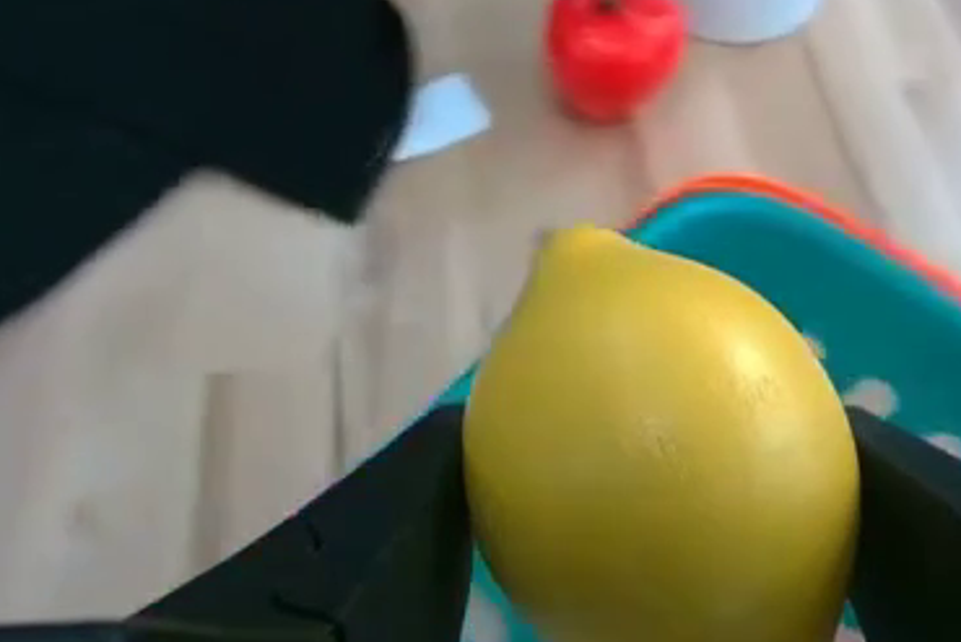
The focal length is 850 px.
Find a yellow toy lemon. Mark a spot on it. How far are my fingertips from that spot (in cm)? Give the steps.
Where the fingertips would meet: pixel (671, 442), depth ~ 10.9 cm
Yellow toy lemon: pixel (661, 469), depth ~ 8.0 cm
Forward = object depth - fingertip depth = 8.0 - 10.9 = -2.9 cm
Right of the fingertips ~ -0.4 cm
Down from the fingertips ~ -0.2 cm
Distance = sqrt(forward**2 + right**2 + down**2) = sqrt((-2.9)**2 + (-0.4)**2 + (-0.2)**2) = 2.9 cm
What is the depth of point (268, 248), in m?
0.32
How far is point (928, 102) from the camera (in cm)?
39.9
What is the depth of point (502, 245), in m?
0.34
